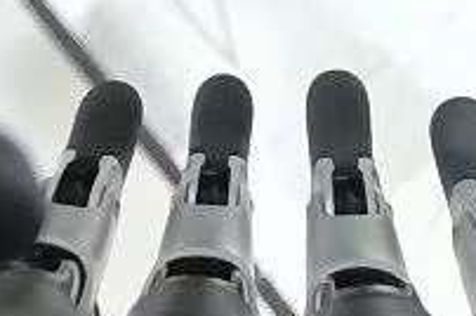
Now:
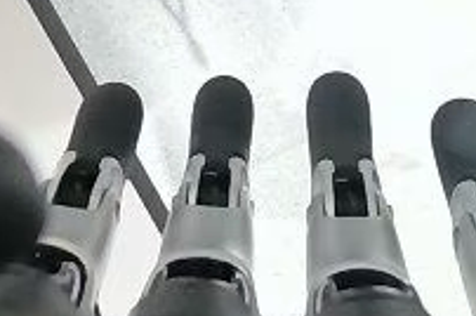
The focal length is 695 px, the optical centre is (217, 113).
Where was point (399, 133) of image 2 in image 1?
[415, 79]
